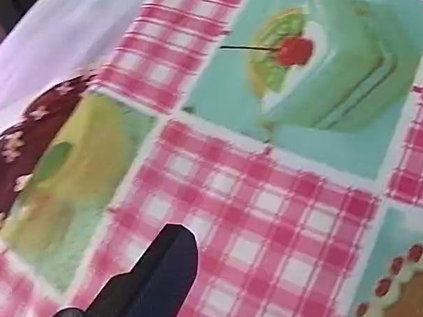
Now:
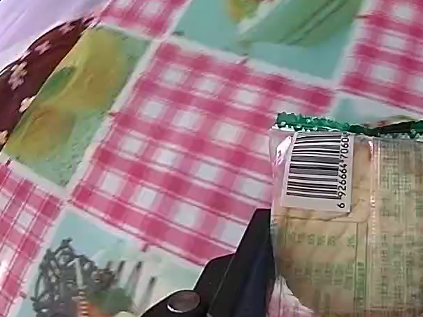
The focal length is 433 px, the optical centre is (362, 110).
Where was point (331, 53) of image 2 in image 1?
[376, 141]
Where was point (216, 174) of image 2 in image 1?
[230, 304]
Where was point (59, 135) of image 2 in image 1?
[56, 227]
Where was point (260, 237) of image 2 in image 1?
on the gripper
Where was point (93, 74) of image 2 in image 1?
[91, 155]
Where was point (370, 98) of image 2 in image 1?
out of view
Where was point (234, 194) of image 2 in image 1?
out of view
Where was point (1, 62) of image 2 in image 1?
out of view
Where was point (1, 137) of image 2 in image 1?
out of view
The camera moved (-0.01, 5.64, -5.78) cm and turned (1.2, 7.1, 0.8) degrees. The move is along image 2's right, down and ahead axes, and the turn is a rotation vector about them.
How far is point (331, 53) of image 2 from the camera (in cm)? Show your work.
Same point in image 1: (376, 141)
Lens distortion: small
Without the rotation = (376, 141) rotated by (-1.2, -7.1, -0.8) degrees = (323, 150)
Shift in y = 150 − 53 = 97 px
Pixels from centre = 150 − 110 = 40 px
Depth = (focal length × move down − pixels from centre × move ahead) / shift = (433 × 5.64 − 40 × (-5.78)) / 97 = (2442.12 − (-231.2)) / 97 = 2673.32 / 97 = 27.6 cm
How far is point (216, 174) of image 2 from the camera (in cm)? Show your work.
Same point in image 1: (230, 304)
Lens distortion: too large to triangulate
Depth by eye ≈ 21.9 cm
